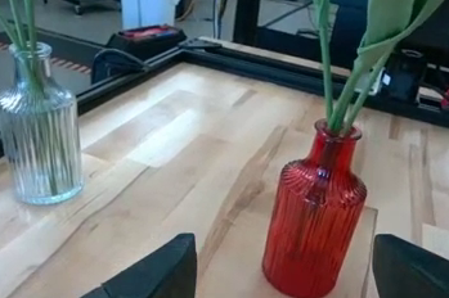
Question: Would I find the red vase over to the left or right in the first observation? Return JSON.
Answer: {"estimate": "right"}

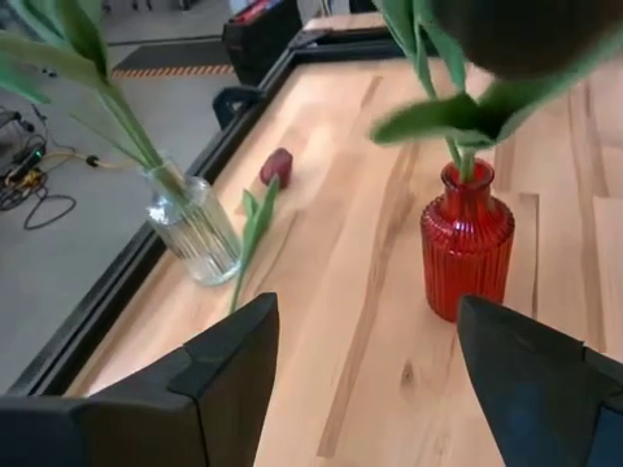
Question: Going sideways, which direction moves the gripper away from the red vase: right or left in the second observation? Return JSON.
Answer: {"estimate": "left"}

